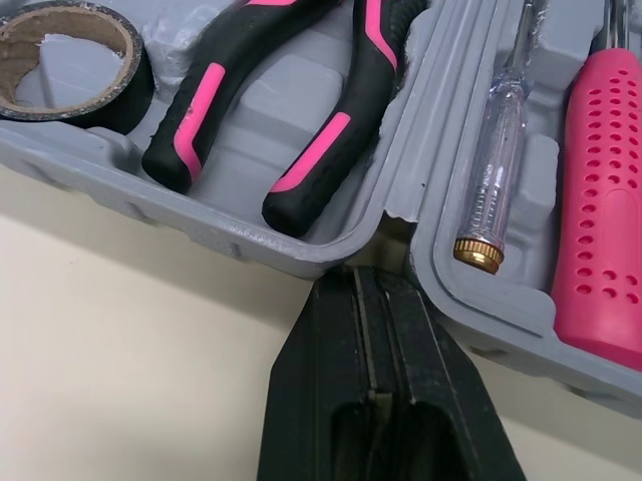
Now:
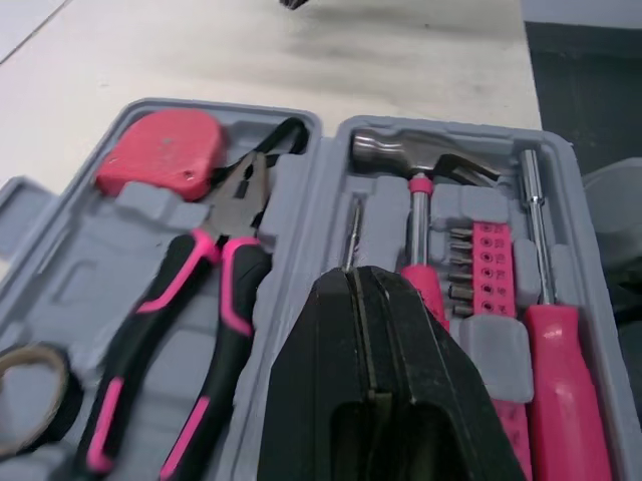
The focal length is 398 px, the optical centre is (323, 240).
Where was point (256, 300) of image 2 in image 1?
[410, 33]
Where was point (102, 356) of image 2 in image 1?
[193, 41]
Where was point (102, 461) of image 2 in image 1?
[192, 155]
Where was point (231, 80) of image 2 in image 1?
out of view
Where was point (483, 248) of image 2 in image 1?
out of view
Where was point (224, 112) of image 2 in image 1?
out of view
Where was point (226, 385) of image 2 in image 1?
[370, 111]
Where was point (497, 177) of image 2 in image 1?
out of view
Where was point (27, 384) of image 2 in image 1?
[79, 52]
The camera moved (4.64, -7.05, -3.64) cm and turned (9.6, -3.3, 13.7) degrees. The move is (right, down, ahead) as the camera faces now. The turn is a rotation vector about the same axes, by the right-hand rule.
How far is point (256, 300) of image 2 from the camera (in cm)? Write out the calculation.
Match in image 1: (410, 33)
Lens distortion: small
With the camera's turn undone = (410, 33) rotated by (-9.6, 3.3, -13.7) degrees = (386, 93)
Shift in y = 93 - 300 = -207 px
Pixels from centre = 93 - 240 = -147 px
Depth = (focal length * move down - pixels from centre * move ahead) / shift = (398 * (-7.05) - (-147) * (-3.64)) / (-207) = (-2805.9 - 535.08) / (-207) = -3340.98 / (-207) = 16.1 cm
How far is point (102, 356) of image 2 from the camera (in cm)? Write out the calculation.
Match in image 1: (193, 41)
Lens distortion: small
With the camera's turn undone = (193, 41) rotated by (-9.6, 3.3, -13.7) degrees = (192, 151)
Shift in y = 151 - 356 = -205 px
Pixels from centre = 151 - 240 = -89 px
Depth = (focal length * move down - pixels from centre * move ahead) / shift = (398 * (-7.05) - (-89) * (-3.64)) / (-205) = (-2805.9 - 323.96) / (-205) = -3129.86 / (-205) = 15.3 cm
